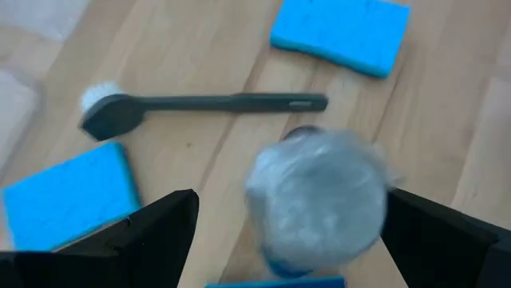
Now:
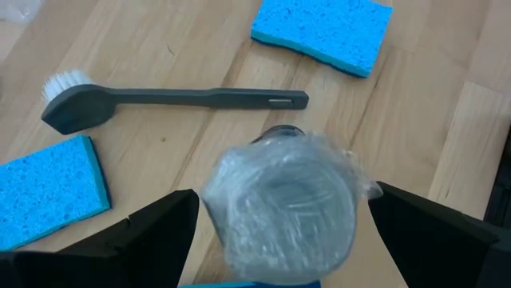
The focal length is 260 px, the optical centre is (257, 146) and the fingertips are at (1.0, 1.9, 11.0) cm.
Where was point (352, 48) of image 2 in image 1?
[370, 49]
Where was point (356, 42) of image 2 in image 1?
[374, 43]
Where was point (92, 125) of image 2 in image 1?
[123, 132]
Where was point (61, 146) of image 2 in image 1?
[95, 153]
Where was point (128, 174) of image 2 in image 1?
[156, 178]
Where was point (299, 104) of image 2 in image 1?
[318, 106]
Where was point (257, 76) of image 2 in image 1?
[277, 80]
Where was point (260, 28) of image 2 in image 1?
[279, 34]
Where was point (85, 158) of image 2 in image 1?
[116, 163]
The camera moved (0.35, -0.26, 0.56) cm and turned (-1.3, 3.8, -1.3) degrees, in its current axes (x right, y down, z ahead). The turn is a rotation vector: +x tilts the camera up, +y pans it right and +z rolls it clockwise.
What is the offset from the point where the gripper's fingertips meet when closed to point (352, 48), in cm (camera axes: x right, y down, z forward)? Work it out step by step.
Match in image 1: (370, 49)
Lens distortion: small
Corrected for the turn = (370, 49) rotated by (1.3, -3.8, 1.3) degrees = (353, 47)
Parallax in x = 353 - 352 = 1 px, too small to triangulate
Estimated depth: about 20.8 cm
Right of the camera = (x - centre x) * depth / focal length = (352 - 257) * 20.8 / 260 = 7.6 cm
Down from the camera = (y - centre y) * depth / focal length = (48 - 146) * 20.8 / 260 = -7.8 cm
Offset = (right, down, depth) - fingertips = (7.6, -7.8, 20.8) - (1.0, 1.9, 11.0) = (6.6, -9.7, 9.8) cm
If I closed now, would that point be between the fingertips? no
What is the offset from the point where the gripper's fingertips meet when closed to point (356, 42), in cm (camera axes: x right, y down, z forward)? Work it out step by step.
Match in image 1: (374, 43)
Lens distortion: small
Corrected for the turn = (374, 43) rotated by (1.3, -3.8, 1.3) degrees = (357, 41)
Parallax in x = 357 - 356 = 1 px, too small to triangulate
Estimated depth: about 20.9 cm
Right of the camera = (x - centre x) * depth / focal length = (356 - 257) * 20.9 / 260 = 8.0 cm
Down from the camera = (y - centre y) * depth / focal length = (42 - 146) * 20.9 / 260 = -8.4 cm
Offset = (right, down, depth) - fingertips = (8.0, -8.4, 20.9) - (1.0, 1.9, 11.0) = (7.0, -10.3, 9.9) cm
If I closed now, would that point be between the fingertips? no
